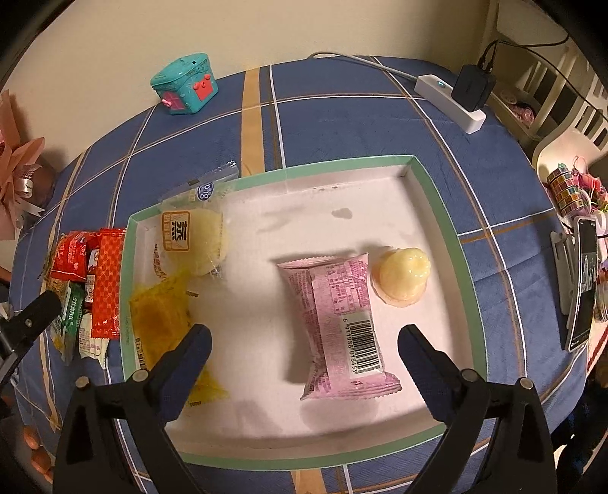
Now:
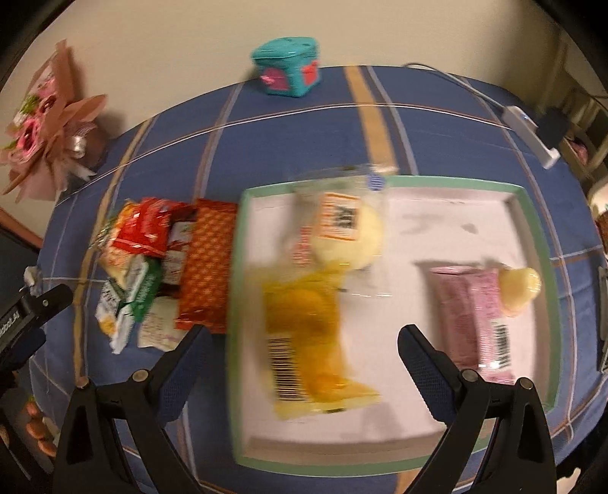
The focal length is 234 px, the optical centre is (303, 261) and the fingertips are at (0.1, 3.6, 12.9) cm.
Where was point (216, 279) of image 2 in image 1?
[114, 294]
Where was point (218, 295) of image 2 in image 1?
[116, 308]
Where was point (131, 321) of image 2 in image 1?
[70, 337]
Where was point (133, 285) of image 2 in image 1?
[64, 307]
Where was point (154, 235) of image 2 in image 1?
[76, 263]
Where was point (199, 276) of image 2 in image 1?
[103, 293]
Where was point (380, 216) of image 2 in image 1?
[211, 223]
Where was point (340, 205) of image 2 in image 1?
[175, 220]
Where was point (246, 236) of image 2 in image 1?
[131, 256]
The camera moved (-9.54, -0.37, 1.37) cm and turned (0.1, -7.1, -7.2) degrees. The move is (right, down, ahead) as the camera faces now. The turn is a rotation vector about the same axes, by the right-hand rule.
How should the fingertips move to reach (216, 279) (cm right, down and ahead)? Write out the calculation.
Same point in image 1: (114, 294)
Lens distortion: too large to triangulate
Estimated depth ≈ 18.2 cm
Right of the camera ≈ -7.1 cm
Down from the camera ≈ 1.5 cm
From the fingertips = (right, down, depth) − fingertips = (-7.1, 1.5, 18.2) − (0.1, 3.6, 12.9) = (-7.2, -2.1, 5.3) cm
Between the fingers? no
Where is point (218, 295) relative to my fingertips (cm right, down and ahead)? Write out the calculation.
Same point in image 1: (116, 308)
Lens distortion: too large to triangulate
Estimated depth ≈ 18.0 cm
Right of the camera ≈ -6.9 cm
Down from the camera ≈ 2.8 cm
From the fingertips = (right, down, depth) − fingertips = (-6.9, 2.8, 18.0) − (0.1, 3.6, 12.9) = (-7.0, -0.8, 5.1) cm
Between the fingers? no
